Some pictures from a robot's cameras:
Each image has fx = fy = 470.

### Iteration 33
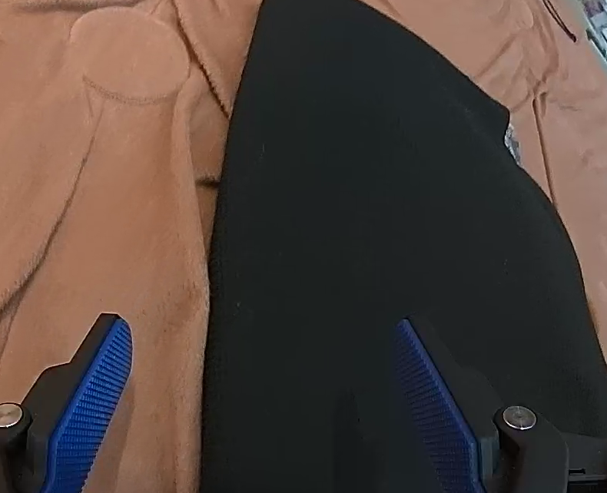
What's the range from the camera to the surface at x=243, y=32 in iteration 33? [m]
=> 0.211
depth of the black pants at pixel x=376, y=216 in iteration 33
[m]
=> 0.181

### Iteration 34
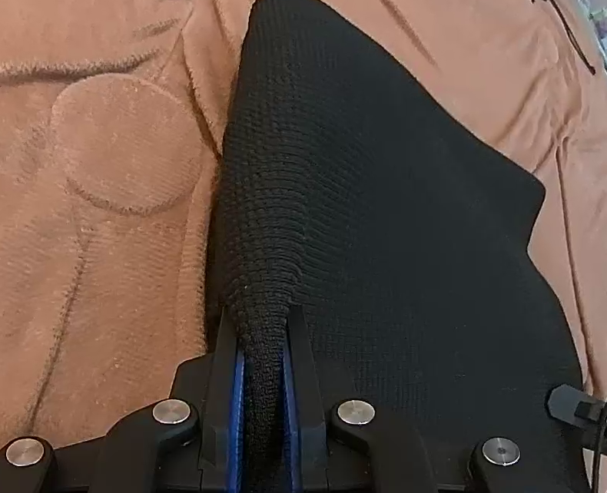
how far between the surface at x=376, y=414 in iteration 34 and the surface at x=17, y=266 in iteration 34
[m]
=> 0.095
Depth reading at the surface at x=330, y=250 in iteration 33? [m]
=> 0.166
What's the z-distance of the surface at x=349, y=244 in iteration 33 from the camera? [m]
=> 0.171
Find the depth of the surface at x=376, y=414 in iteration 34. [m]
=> 0.080
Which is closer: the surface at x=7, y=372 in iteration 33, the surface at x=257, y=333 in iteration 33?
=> surface at x=7, y=372 in iteration 33
